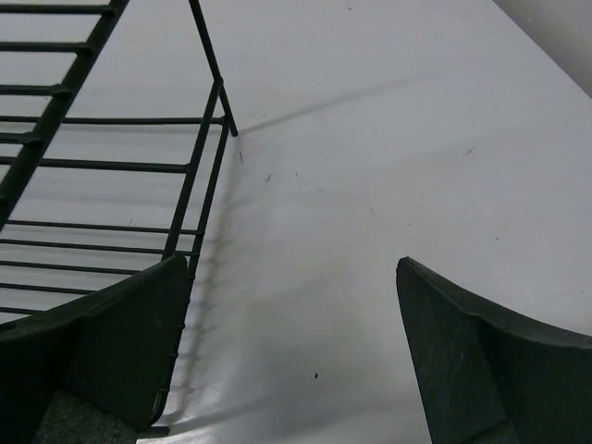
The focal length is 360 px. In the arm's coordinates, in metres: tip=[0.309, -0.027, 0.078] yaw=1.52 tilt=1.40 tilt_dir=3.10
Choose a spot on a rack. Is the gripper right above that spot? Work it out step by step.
Rack: at (35, 141)
Going straight down, the gripper lands at: (303, 311)
Offset right in the image ≈ -0.056 m
Offset up in the image ≈ 0.004 m
Image right, in the arm's axes = (cos(yaw), sin(yaw)) = (cos(1.52), sin(1.52)) = (0.051, 0.999)
Image up, in the arm's axes = (-sin(yaw), cos(yaw)) = (-0.999, 0.051)
Move = offset right × image right + offset up × image up = -0.056 × (0.051, 0.999) + 0.004 × (-0.999, 0.051) = (-0.007, -0.056) m
Target = tip + move = (0.309, -0.027) + (-0.007, -0.056) = (0.302, -0.083) m
Distance to move = √((-0.007)² + (-0.056)²) = 0.056 m
Lined up (within 0.02 m)? 0.056 ≥ 0.02, so no
